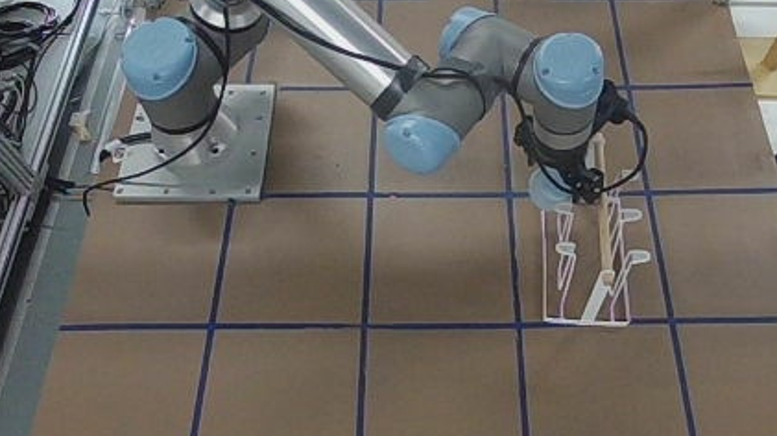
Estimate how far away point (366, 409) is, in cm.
100.0
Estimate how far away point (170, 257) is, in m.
1.122
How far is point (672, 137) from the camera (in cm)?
123.5
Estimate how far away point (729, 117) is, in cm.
125.9
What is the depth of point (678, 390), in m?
1.006
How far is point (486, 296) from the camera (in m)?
1.087
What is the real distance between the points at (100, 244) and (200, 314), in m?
0.223
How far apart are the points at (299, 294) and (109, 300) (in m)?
0.302
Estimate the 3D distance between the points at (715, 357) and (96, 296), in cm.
96.9
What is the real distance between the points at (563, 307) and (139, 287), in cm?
67.8
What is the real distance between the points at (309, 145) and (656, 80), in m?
0.669
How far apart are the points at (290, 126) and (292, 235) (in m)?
0.231
